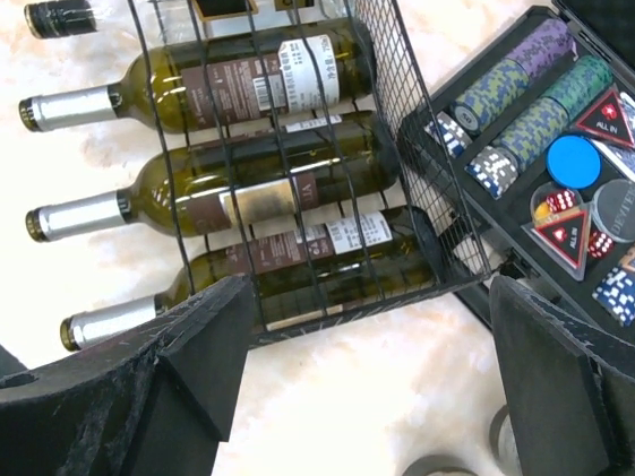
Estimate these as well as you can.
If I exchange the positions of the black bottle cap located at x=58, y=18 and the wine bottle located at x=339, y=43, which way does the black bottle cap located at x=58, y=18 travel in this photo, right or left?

right

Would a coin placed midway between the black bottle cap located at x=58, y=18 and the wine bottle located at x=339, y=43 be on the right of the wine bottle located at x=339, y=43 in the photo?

no

